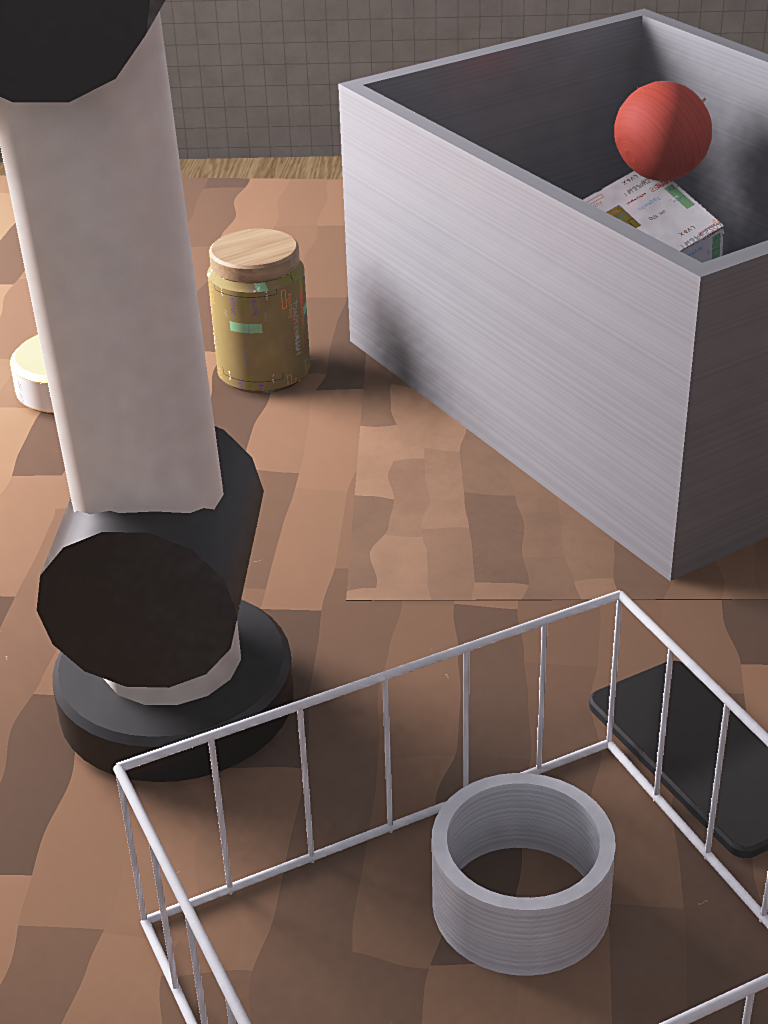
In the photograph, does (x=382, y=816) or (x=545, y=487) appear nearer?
(x=382, y=816)

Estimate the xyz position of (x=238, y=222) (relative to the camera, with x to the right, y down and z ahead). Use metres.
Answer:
(-0.141, -0.280, 1.490)

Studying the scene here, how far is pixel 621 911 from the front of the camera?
0.787 metres

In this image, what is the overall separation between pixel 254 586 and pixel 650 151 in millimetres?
453

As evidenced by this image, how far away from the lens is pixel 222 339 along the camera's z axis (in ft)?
3.945

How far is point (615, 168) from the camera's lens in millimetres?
1342

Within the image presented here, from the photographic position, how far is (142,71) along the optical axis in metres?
0.683

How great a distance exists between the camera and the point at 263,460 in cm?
114.3

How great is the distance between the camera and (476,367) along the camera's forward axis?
3.702 feet

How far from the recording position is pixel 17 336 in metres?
1.312

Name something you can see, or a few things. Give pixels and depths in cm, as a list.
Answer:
- phone [694,751]: 86.9 cm

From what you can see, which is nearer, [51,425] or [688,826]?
[688,826]

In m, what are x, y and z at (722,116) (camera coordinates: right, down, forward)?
(0.271, -0.317, 1.236)

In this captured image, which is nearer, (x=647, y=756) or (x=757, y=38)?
(x=647, y=756)

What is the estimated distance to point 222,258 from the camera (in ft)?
3.835

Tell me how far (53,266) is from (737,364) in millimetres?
431

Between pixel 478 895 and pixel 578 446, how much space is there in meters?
0.396

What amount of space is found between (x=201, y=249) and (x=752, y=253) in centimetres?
66.9
